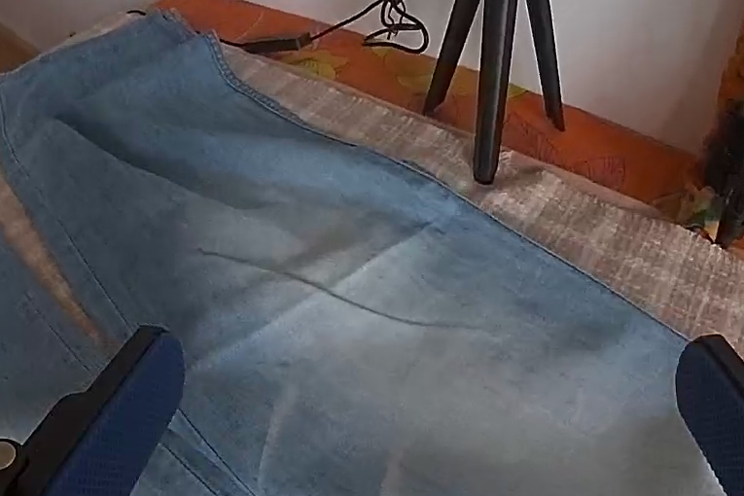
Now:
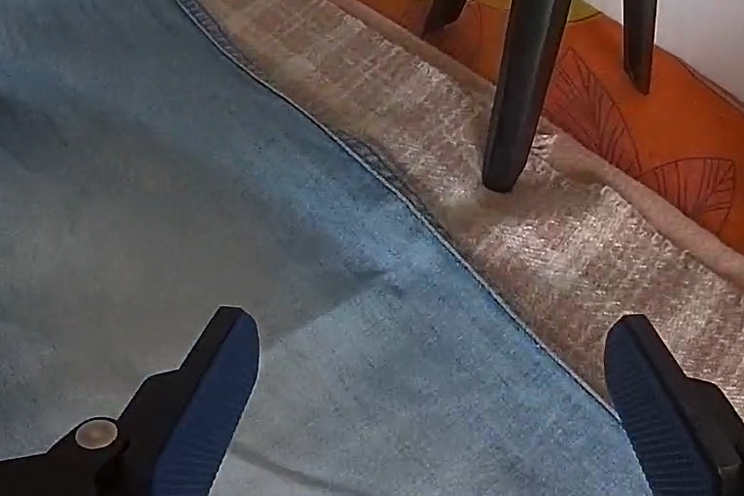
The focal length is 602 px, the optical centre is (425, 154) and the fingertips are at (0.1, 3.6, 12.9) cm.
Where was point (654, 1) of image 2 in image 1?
[557, 76]
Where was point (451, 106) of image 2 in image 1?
[449, 144]
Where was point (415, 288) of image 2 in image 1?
[449, 227]
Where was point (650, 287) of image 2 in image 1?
[579, 216]
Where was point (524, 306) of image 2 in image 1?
[512, 227]
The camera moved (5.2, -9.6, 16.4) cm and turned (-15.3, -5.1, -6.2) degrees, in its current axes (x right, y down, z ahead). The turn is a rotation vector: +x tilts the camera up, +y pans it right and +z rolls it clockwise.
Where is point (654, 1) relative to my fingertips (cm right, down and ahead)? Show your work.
Match in image 1: (557, 76)
Lens distortion: too large to triangulate
Depth by eye ≈ 22.3 cm
Right of the camera ≈ 9.2 cm
Down from the camera ≈ -6.1 cm
Offset = (right, down, depth) − fingertips = (9.2, -6.1, 22.3) − (0.1, 3.6, 12.9) = (9.1, -9.7, 9.4) cm
Between the fingers? no
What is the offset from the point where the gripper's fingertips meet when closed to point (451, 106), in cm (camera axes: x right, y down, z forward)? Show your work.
Match in image 1: (449, 144)
Lens distortion: small
With the camera's turn undone = (449, 144) rotated by (15.3, 5.1, 6.2) degrees = (515, -16)
Parallax in y = -16 − 106 = -122 px
Pixels from centre = -16 − 154 = -170 px
Depth = (focal length × move down − pixels from centre × move ahead) ÷ parallax = (602 × (-9.6) − (-170) × 16.4) ÷ (-122) = (-5779.2 − (-2788)) ÷ (-122) = -2991.2 ÷ (-122) = 24.5 cm
Right of the camera = (x − centre x) × depth ÷ focal length = (451 − 425) × 24.5 ÷ 602 = 1.1 cm
Down from the camera = (y − centre y) × depth ÷ focal length = (106 − 154) × 24.5 ÷ 602 = -2.0 cm
Offset = (right, down, depth) − fingertips = (1.1, -2.0, 24.5) − (0.1, 3.6, 12.9) = (1.0, -5.6, 11.6) cm
Between the fingers? no
